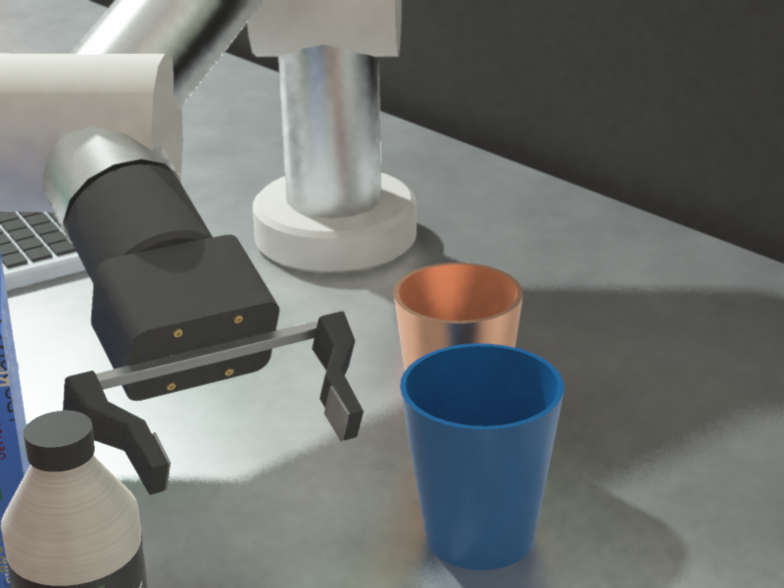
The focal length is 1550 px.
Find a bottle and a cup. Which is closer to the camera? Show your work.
Bottle: at (71, 514), depth ≈ 68.5 cm
Cup: at (481, 465), depth ≈ 79.9 cm
Compare the depths: 68.5 < 79.9
Answer: bottle
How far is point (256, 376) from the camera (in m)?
1.027
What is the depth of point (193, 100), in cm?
147.6
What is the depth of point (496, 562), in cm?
84.1
